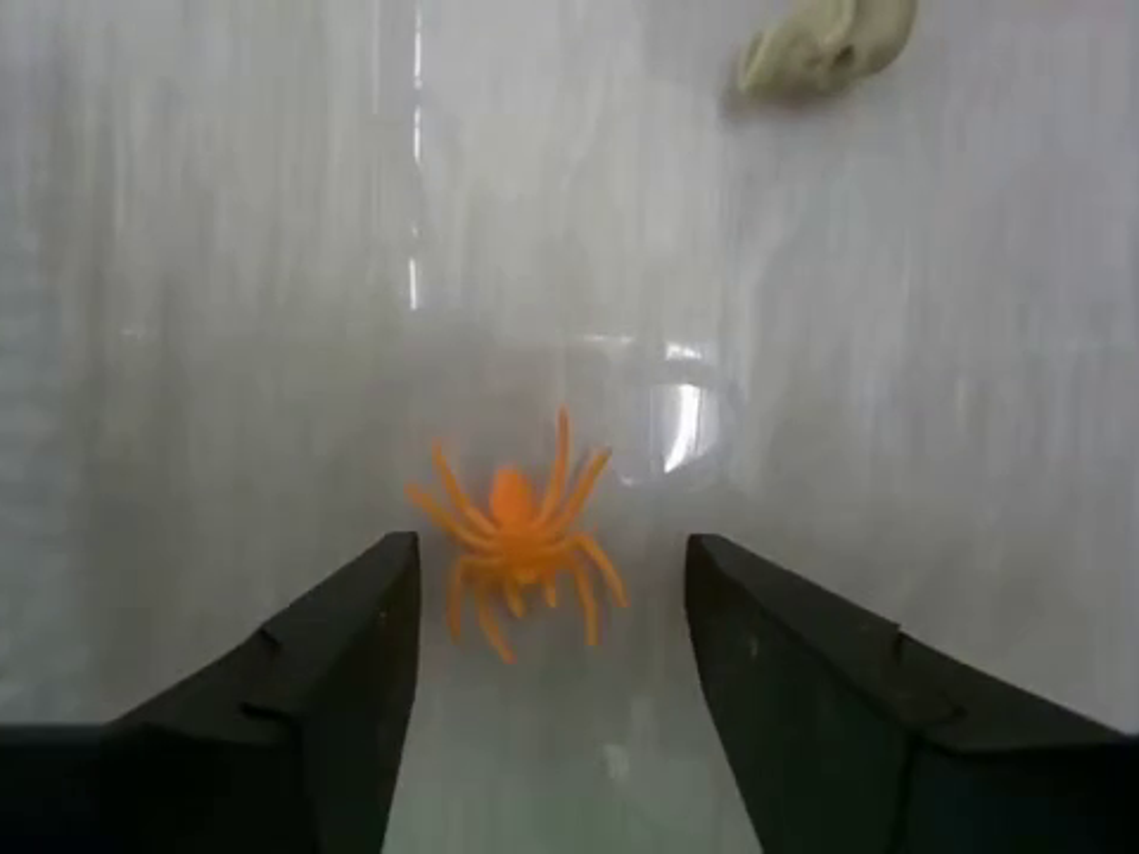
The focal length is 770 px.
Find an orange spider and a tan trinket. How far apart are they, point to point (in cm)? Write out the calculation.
Orange spider: at (516, 534), depth ≈ 11.0 cm
Tan trinket: at (817, 48), depth ≈ 10.2 cm
Difference across the image ≈ 7.7 cm
Depth difference = 11.0 − 10.2 = 0.8 cm
Distance = √(difference across the image² + depth difference²) = √(7.7² + 0.8²) = 7.7 cm
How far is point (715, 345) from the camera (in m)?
0.11
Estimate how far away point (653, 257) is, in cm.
10.9
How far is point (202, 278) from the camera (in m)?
0.11
